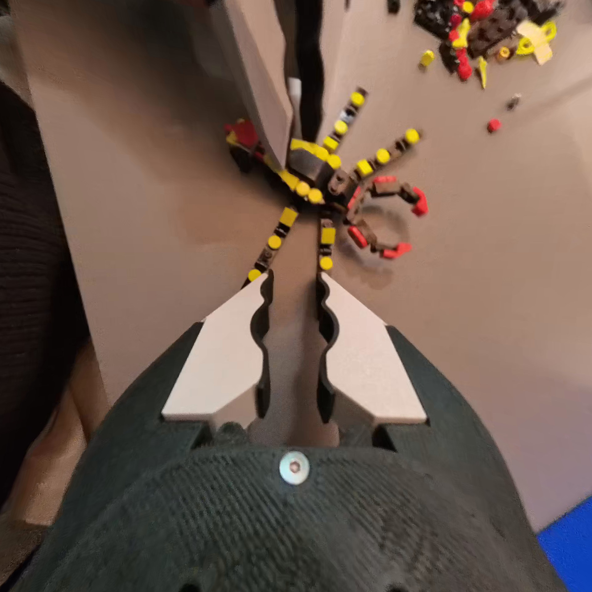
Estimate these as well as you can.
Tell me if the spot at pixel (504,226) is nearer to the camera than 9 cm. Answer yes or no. No.
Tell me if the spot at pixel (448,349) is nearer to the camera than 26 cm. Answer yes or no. Yes.
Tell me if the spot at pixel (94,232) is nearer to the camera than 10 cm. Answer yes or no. No.
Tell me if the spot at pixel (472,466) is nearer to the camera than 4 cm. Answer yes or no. No.
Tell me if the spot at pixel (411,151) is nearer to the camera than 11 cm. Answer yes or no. No.
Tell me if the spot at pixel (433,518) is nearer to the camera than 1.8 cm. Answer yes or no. No.
